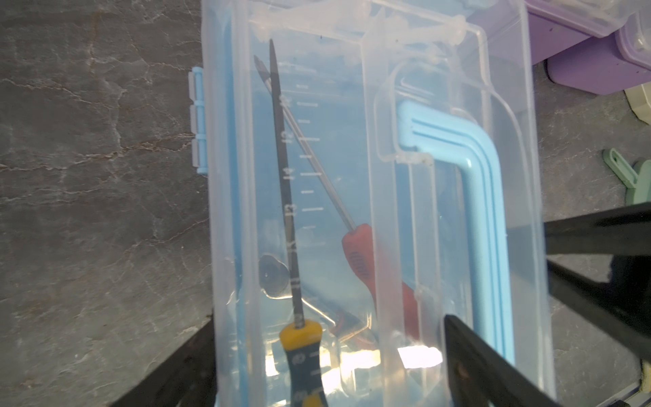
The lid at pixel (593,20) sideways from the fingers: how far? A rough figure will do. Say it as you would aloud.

Right by twenty-five centimetres.

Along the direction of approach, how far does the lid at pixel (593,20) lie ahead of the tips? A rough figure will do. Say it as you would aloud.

Twenty centimetres.

